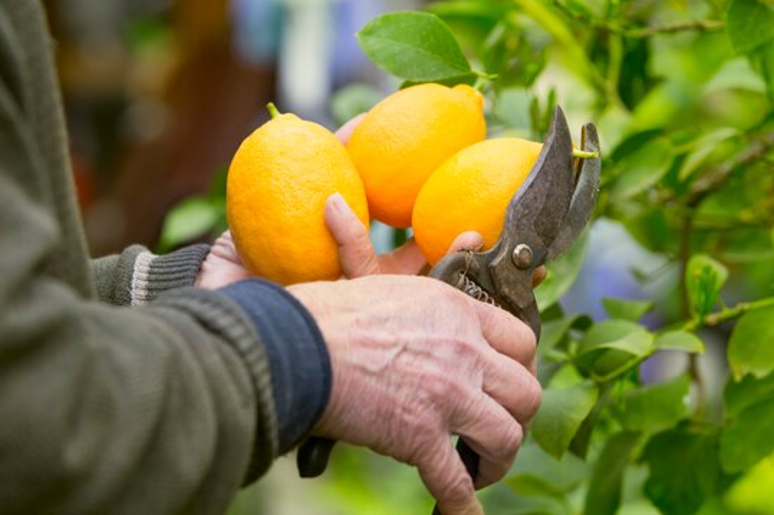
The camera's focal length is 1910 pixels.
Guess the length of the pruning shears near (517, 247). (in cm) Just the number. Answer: 21.1
